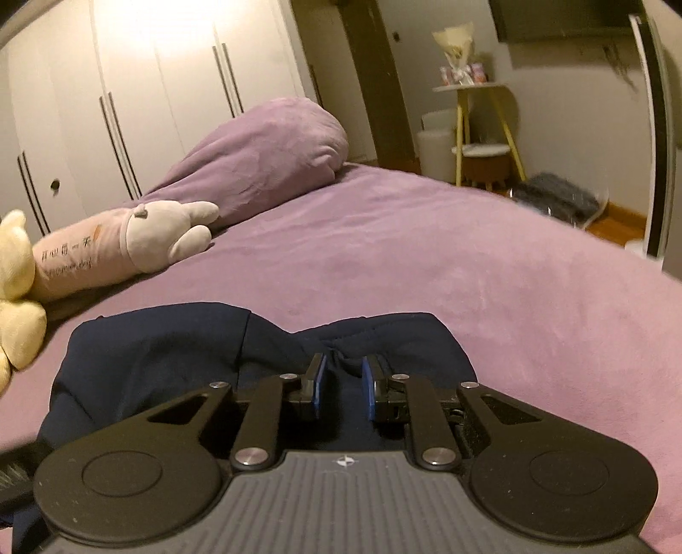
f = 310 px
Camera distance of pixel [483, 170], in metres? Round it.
1.82 metres

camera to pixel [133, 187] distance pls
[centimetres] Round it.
168 centimetres

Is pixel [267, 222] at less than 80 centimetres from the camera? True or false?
true

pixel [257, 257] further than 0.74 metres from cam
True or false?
false

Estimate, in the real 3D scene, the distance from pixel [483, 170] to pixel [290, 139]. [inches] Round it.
63 inches

